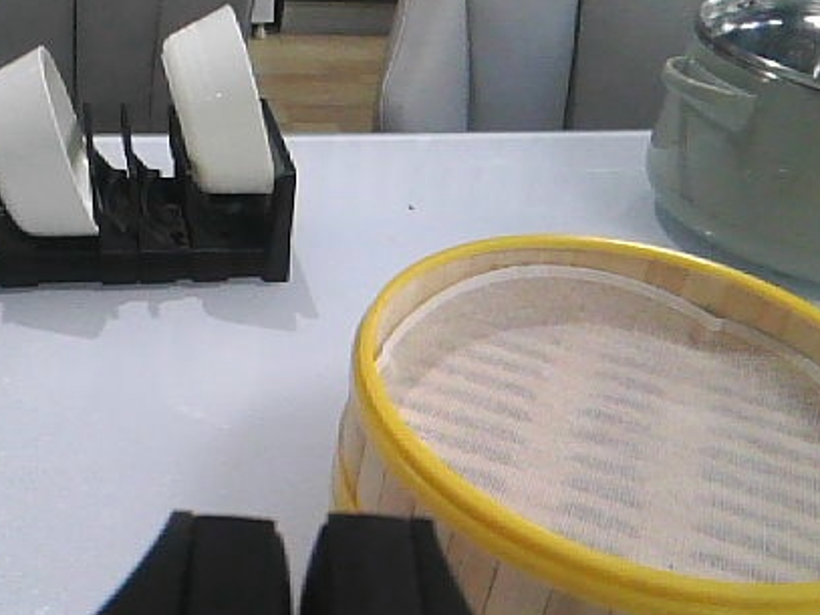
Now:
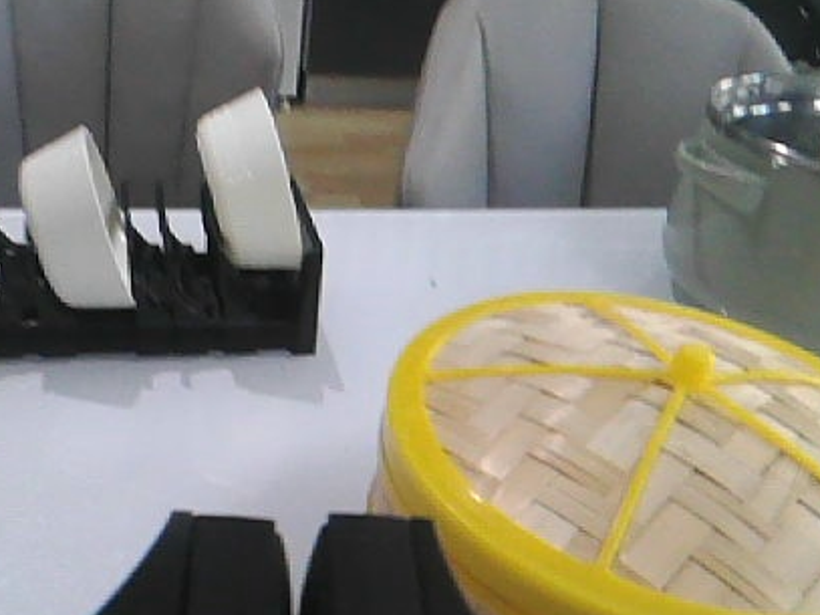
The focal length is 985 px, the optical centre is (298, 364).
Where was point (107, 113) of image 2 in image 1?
[75, 40]
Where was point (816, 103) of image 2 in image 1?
[808, 19]
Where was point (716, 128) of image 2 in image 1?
[704, 43]
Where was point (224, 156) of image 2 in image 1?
[191, 76]
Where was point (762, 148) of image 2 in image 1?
[752, 64]
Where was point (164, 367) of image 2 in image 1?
[130, 297]
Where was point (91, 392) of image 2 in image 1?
[55, 323]
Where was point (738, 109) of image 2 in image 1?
[727, 26]
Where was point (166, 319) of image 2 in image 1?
[131, 247]
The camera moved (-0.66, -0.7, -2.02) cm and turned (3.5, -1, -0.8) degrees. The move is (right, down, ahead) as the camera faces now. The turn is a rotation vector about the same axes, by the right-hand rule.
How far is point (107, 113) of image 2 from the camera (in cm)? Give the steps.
In image 1: (75, 40)
Lens distortion: small
Without the rotation = (75, 40) rotated by (-3.5, 1, 0.8) degrees = (101, 104)
Parallax in y = 104 - 113 = -9 px, too small to triangulate
Depth by eye ~ 143.4 cm
